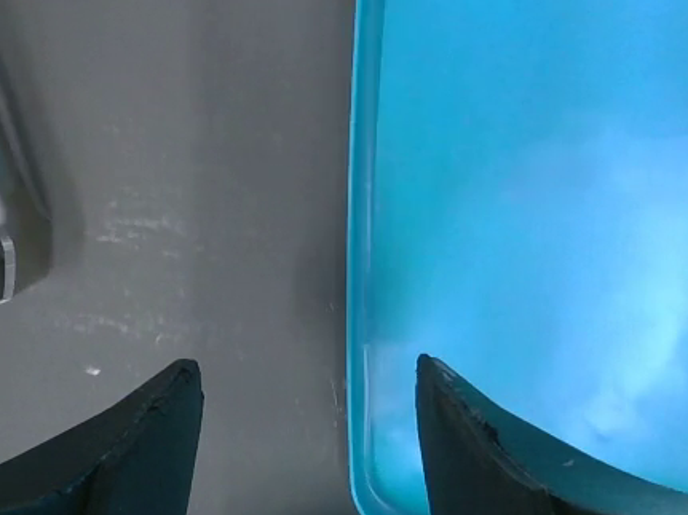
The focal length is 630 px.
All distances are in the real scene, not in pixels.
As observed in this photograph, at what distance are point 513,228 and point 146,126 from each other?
0.347 ft

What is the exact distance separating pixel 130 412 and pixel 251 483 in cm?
10.3

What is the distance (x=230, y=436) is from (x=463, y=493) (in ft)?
0.354

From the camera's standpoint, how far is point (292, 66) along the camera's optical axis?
6.65 inches

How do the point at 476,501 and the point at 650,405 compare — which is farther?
the point at 650,405

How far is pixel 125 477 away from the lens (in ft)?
0.288

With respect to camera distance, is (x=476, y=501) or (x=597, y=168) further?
(x=597, y=168)

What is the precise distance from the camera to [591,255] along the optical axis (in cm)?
17.3

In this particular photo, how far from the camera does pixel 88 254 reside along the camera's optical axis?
184mm

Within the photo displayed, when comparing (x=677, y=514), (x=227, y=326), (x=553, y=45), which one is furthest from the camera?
(x=227, y=326)

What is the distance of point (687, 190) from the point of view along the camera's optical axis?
16.8 centimetres

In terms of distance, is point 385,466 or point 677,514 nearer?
point 677,514

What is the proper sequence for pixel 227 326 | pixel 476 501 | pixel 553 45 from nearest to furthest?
pixel 476 501
pixel 553 45
pixel 227 326

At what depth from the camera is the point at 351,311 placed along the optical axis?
180 mm

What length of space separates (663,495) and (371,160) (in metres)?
0.116

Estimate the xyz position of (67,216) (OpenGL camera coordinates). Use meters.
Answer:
(-0.083, 0.012, -0.182)

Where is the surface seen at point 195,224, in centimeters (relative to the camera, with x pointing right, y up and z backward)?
(-4.3, 1.0, -18.0)

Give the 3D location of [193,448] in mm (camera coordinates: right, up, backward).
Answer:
(-35, -44, -139)

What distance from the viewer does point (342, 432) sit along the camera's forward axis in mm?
191

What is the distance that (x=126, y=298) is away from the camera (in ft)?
0.611

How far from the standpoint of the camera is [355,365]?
0.184 meters

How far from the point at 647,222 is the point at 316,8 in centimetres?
10.4

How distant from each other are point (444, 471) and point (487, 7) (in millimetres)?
114
